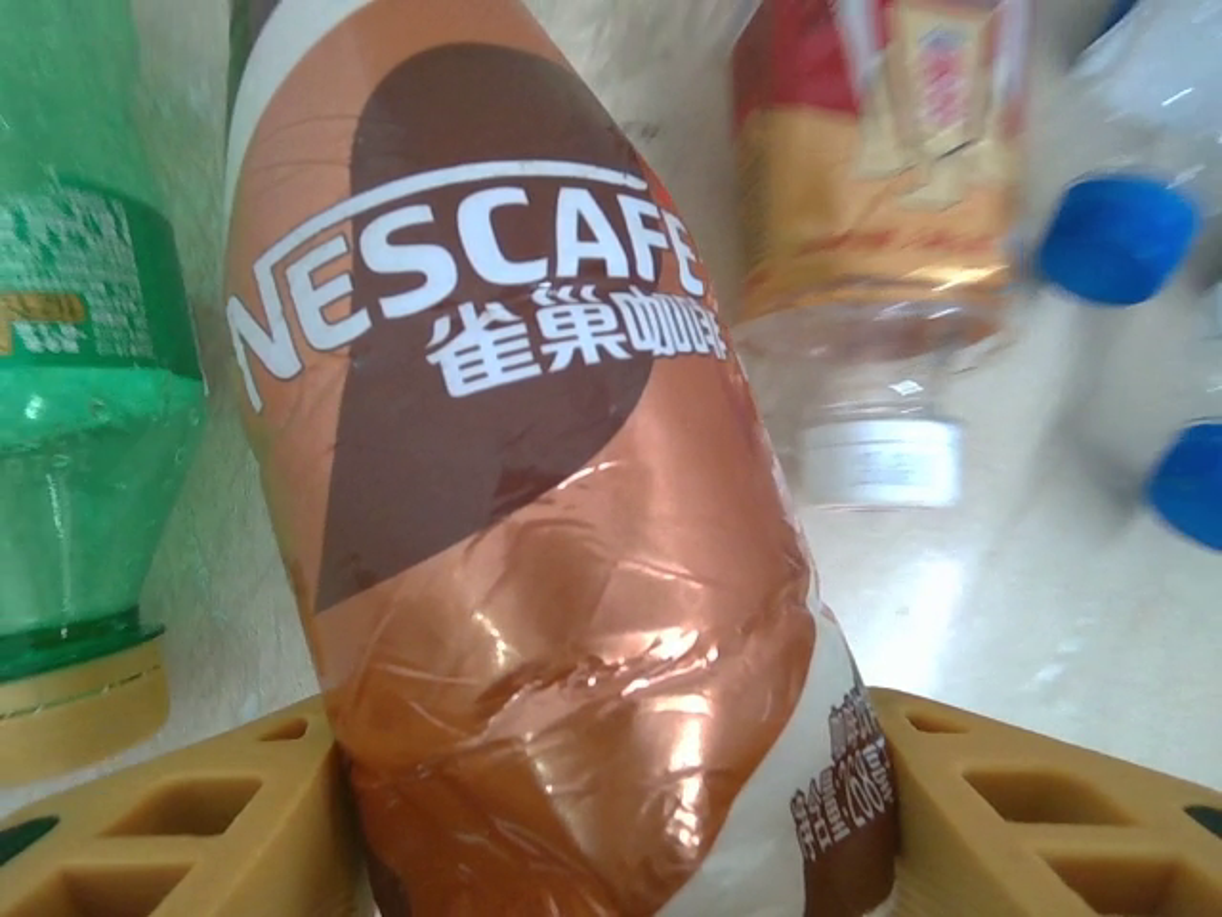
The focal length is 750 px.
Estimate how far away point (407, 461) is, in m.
0.066
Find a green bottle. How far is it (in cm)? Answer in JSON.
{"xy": [100, 363], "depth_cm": 11.6}
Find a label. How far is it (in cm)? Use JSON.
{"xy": [90, 281], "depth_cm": 11.5}
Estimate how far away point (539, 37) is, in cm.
8.3
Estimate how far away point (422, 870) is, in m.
0.063
